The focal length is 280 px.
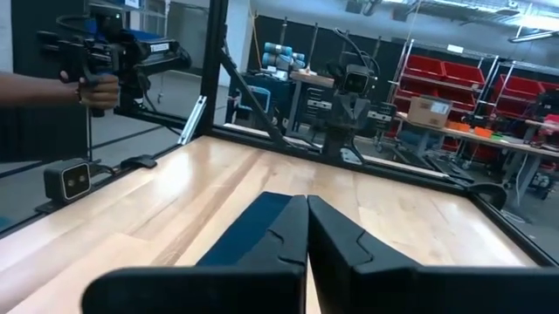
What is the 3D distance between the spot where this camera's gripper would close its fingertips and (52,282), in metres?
0.299

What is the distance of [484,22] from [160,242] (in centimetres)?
496.3

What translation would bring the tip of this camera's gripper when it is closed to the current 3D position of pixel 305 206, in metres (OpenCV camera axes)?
(-0.003, -0.003, -0.015)

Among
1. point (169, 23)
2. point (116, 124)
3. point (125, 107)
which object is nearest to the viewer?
point (125, 107)

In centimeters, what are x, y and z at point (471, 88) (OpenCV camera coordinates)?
(233.1, -85.4, 344.8)

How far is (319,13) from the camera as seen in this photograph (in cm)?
409.3

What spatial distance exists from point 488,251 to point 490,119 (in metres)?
3.026

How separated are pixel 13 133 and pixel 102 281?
2.303 m

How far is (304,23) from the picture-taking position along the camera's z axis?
4.059 metres

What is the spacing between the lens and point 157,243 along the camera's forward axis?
0.347 metres

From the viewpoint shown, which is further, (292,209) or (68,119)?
(68,119)

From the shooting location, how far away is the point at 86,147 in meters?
2.055

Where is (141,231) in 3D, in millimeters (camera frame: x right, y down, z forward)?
(-180, 95, 361)

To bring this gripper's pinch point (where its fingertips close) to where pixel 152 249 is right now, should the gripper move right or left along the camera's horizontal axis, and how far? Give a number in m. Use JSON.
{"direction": "left", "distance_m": 0.165}

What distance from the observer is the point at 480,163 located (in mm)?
3518

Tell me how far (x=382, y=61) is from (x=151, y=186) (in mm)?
3969

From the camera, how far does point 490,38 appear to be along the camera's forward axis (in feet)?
12.636

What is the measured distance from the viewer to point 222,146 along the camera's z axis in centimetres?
72.1

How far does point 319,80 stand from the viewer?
96.45 inches

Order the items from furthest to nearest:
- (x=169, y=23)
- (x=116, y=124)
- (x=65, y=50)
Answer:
(x=169, y=23)
(x=116, y=124)
(x=65, y=50)

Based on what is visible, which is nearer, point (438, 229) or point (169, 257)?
point (169, 257)

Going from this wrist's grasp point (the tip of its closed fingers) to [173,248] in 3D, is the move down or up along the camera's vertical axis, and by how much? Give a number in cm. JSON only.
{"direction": "down", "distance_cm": 9.2}

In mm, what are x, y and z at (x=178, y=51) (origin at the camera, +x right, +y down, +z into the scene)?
(-310, -320, 850)

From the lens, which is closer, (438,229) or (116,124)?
(438,229)

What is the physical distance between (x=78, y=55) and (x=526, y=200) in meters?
4.337

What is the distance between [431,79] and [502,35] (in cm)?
134.9

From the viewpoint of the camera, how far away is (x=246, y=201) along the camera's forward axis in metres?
0.489
